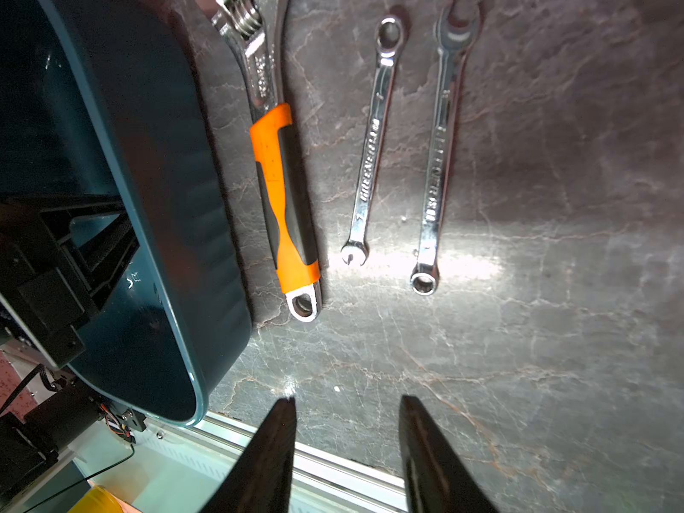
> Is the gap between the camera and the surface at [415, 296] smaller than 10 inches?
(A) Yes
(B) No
A
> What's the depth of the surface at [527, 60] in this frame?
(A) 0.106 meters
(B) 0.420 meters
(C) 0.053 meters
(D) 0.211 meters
A
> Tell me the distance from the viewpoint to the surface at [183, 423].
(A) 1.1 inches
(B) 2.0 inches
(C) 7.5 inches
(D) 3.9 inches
C
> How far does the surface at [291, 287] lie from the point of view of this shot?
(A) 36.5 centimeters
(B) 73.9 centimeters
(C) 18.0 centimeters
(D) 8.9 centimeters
C
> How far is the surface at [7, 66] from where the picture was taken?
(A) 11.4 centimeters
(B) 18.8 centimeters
B
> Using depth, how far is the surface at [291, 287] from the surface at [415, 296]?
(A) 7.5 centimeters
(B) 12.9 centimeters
A
